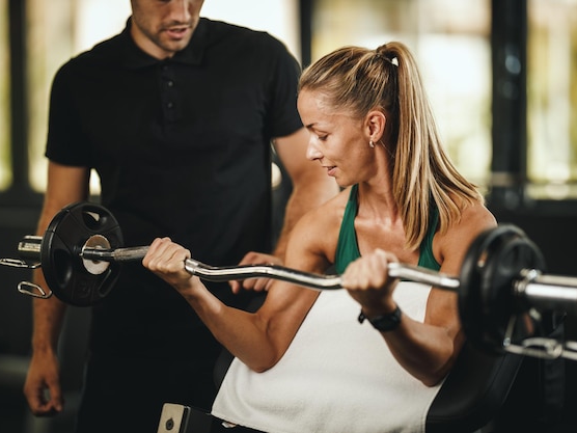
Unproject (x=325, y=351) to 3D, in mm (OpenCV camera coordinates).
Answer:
(69, 254, 1692)

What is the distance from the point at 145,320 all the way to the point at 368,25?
266 centimetres

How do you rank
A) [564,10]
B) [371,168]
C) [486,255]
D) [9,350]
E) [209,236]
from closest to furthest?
[486,255]
[371,168]
[209,236]
[564,10]
[9,350]

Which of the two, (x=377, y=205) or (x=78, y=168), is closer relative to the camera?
(x=377, y=205)

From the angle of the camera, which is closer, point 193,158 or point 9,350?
point 193,158

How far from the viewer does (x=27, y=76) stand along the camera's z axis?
5.17 metres

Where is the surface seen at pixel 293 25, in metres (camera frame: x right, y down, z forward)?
(0.02, -0.95, 4.47)

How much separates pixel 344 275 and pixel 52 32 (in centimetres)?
418

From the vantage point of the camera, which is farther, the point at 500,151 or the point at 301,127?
the point at 500,151

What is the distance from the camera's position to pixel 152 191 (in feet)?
6.67

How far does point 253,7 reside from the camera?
4522 mm

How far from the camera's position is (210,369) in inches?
80.4

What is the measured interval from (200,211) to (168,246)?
412 millimetres

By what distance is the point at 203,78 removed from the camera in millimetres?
2066

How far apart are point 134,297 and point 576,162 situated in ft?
8.15

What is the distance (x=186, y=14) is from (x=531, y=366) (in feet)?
3.31

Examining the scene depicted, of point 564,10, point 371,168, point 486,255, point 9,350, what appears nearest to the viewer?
point 486,255

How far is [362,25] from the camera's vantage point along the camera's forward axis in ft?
14.3

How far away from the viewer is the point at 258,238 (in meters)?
2.11

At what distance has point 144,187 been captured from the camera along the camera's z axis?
2.03 meters

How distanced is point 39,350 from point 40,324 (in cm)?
6

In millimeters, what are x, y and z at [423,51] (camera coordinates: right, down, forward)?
(629, -766, 4183)

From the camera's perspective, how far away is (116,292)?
2.08 m
